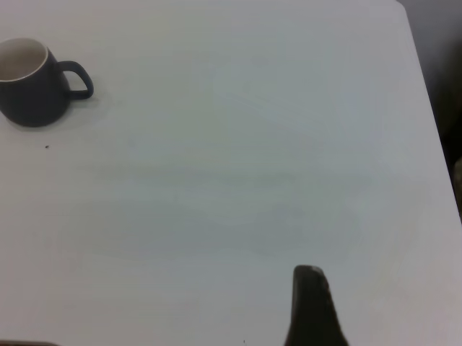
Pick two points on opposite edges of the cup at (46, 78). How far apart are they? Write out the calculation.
Physical span ≈ 10.4 cm
Edge pixels: (46, 47), (46, 125)
Span in pixels = 125 - 47 = 78 px
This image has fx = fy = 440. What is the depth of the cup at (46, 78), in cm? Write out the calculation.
Distance from the camera = focal length · physical span / span in pixels = 440 · 10.4 / 78 = 58.7 cm
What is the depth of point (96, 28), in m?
0.698
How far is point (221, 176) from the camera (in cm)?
55.2
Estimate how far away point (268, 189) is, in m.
0.541
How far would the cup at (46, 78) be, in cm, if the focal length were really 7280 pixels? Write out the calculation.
Distance from the camera = focal length · physical span / span in pixels = 7280 · 10.4 / 78 = 970.7 cm
